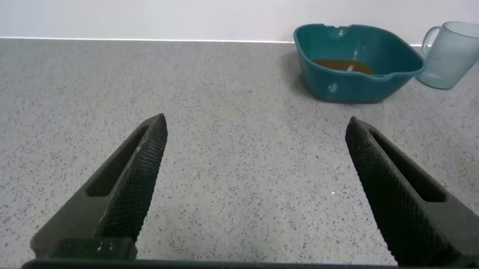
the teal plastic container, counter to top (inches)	3.0
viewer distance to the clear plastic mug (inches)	17.2
